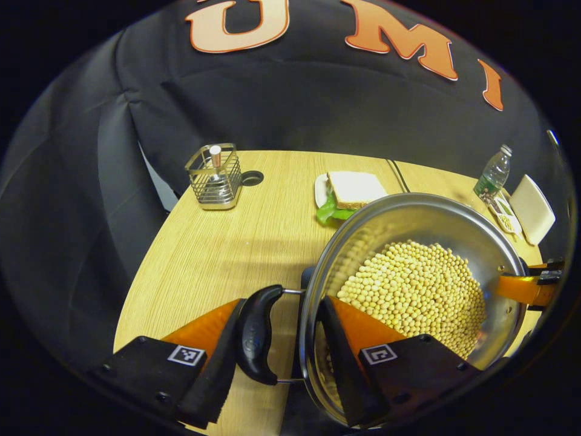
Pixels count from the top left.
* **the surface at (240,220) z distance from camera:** 273 millimeters
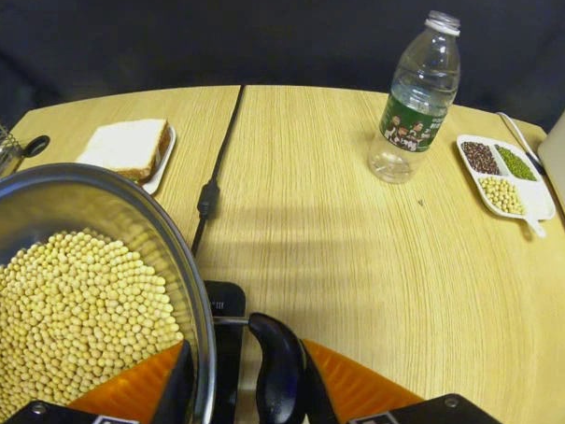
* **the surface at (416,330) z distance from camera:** 224 millimeters
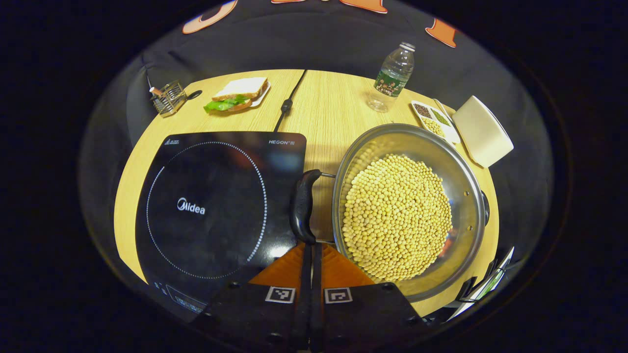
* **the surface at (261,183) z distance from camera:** 164 millimeters
